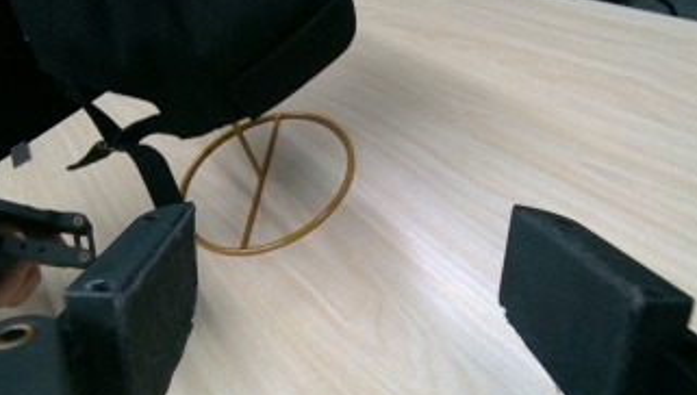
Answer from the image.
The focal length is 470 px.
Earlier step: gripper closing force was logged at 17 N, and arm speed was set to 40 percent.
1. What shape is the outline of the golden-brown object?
Its outline is a round ring.
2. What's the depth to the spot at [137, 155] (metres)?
Estimated at 0.265 m.
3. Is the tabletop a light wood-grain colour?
Yes, the tabletop has a light wood-grain finish.
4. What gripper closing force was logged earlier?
17 N
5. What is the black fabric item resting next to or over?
It is partly over a thin golden-brown ring on the table.
